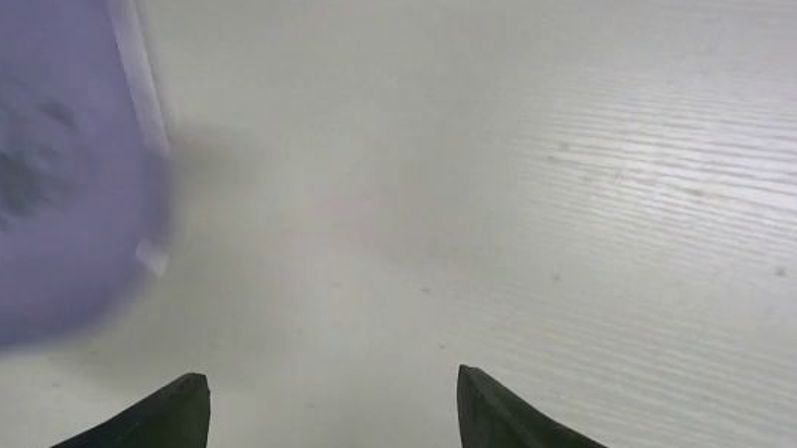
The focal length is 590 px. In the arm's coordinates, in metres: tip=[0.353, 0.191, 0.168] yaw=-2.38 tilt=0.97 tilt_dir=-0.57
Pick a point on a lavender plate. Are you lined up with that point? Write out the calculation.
Lavender plate: pixel (20, 169)
Where the gripper would land if it went straight down: (441, 362)
Error right in the image ≈ -0.137 m
Error up in the image ≈ 0.077 m
Image right, in the arm's axes = (cos(yaw), sin(yaw)) = (cos(-2.38), sin(-2.38)) = (-0.724, -0.690)
Image up, in the arm's axes = (-sin(yaw), cos(yaw)) = (0.690, -0.724)
Move = error right × image right + error up × image up = -0.137 × (-0.724, -0.690) + 0.077 × (0.690, -0.724) = (0.152, 0.039) m
New position = tip + move = (0.353, 0.191) + (0.152, 0.039) = (0.505, 0.230) m
Length of the move = √(0.152² + 0.039²) = 0.157 m
Lined up (within 0.02 m)? 0.157 ≥ 0.02, so no
